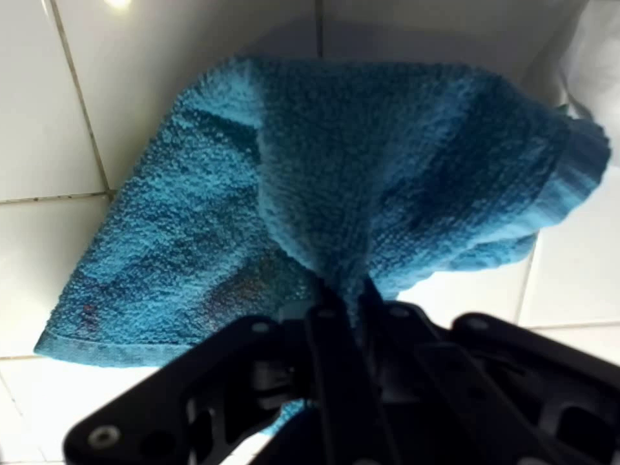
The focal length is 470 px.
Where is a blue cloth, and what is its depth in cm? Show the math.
Position in the image: (307, 196)
Edges: (266, 59), (333, 288)
Size in the image = √((333 - 266)² + (288 - 59)²) = 239 px
Actual size ≈ 8.1 cm
Distance = focal length × actual size / size in the image = 470 × 8.1 / 239 = 15.9 cm
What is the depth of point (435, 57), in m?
0.206
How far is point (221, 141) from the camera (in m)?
0.183
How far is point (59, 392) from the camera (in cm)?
33.1
